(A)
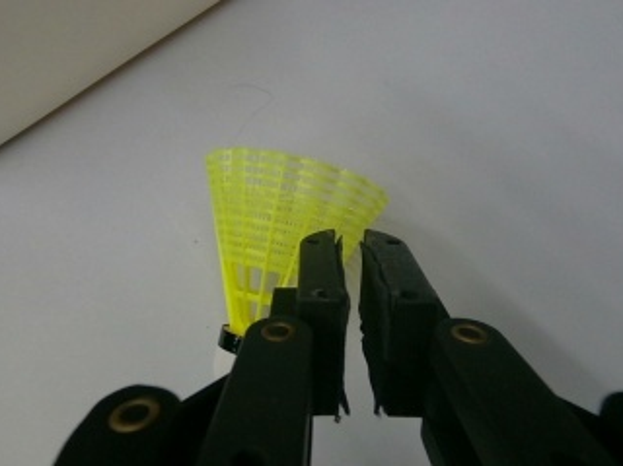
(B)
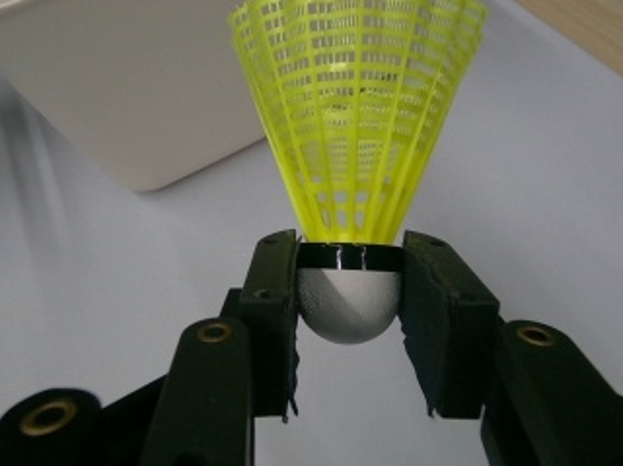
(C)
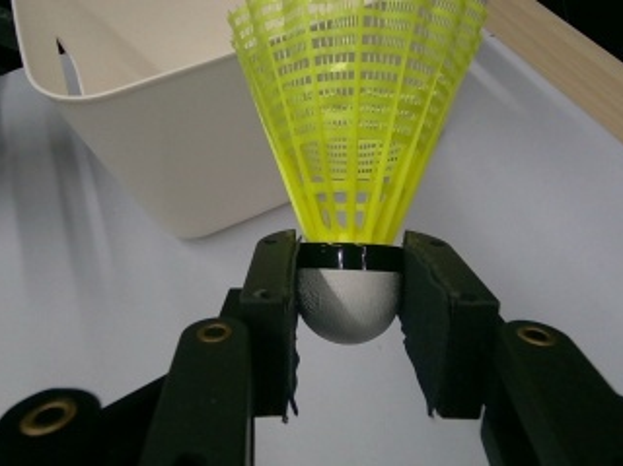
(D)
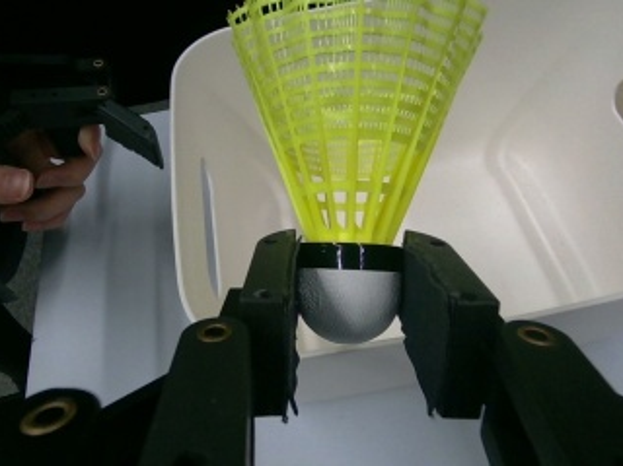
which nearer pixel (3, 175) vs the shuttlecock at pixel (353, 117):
The shuttlecock at pixel (353, 117)
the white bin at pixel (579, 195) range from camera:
30 centimeters
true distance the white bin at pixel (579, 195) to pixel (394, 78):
27 centimeters
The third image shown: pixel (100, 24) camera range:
31 centimeters
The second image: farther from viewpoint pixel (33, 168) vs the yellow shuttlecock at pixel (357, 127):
Pixel (33, 168)
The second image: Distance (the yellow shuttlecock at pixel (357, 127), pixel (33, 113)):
37 centimeters
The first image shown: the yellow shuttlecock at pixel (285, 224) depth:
11 centimeters
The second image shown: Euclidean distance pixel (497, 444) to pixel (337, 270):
4 centimeters
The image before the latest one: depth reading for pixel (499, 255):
29 centimeters
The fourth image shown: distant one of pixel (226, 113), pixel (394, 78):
Pixel (226, 113)
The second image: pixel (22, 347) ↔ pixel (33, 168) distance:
14 centimeters
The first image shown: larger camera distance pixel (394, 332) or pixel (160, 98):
Pixel (160, 98)
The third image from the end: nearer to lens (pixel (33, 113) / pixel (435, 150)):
Pixel (435, 150)
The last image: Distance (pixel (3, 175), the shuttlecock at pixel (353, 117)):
20 centimeters
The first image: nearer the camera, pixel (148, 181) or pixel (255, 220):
Pixel (255, 220)
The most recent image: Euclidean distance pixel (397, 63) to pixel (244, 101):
19 centimeters
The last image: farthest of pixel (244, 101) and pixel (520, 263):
Pixel (520, 263)
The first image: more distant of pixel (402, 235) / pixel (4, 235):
Pixel (4, 235)
